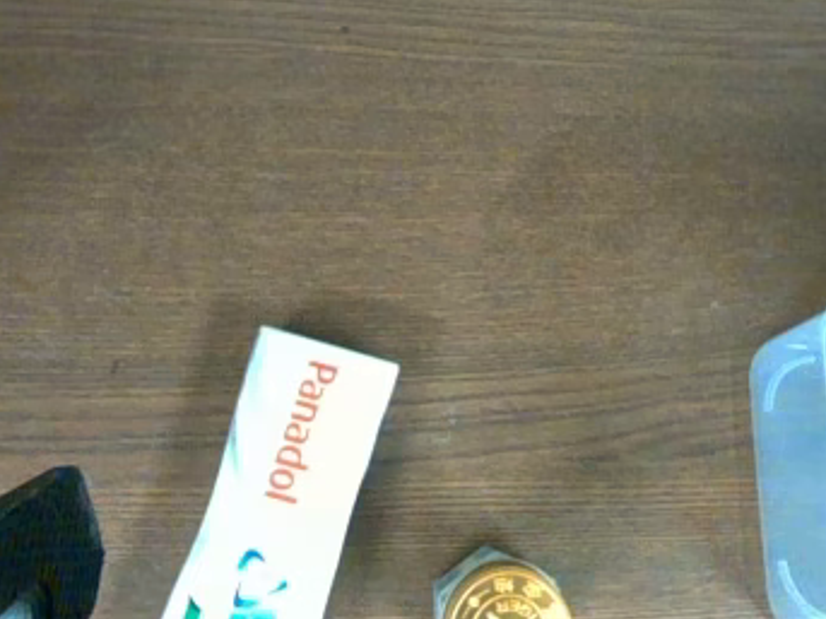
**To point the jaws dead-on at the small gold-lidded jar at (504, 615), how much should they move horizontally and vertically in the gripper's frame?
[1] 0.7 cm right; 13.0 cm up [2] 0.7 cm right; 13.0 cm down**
[2]

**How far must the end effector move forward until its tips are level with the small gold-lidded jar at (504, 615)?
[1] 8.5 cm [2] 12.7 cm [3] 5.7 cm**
[1]

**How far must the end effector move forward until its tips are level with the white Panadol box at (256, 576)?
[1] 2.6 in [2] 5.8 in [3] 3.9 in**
[3]

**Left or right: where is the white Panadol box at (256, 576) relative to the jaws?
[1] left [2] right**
[1]

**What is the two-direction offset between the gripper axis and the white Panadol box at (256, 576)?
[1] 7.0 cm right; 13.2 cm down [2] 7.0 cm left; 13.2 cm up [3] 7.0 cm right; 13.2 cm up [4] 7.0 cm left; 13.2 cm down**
[4]

